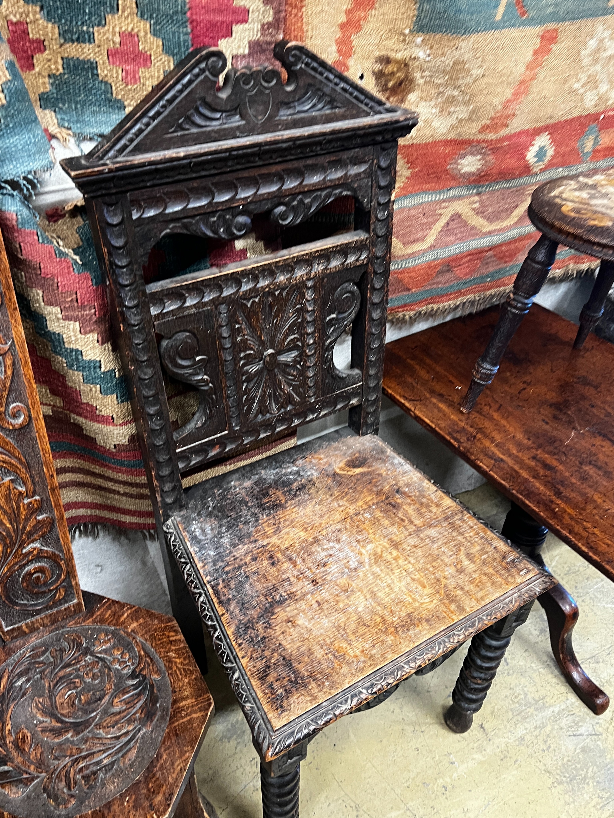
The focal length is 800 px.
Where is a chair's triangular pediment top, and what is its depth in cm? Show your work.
Location: (236, 105)
Endpoints: (88, 154), (405, 112)
Size in the image = sqrt((405 - 88)**2 + (154 - 112)**2) = 320 px
Physical size ~ 41.0 cm
Depth = focal length * physical size / size in the image = 800 * 41.0 / 320 = 102.5 cm
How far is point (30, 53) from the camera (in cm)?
100.9
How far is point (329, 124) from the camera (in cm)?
110.4
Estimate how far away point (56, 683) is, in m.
1.126
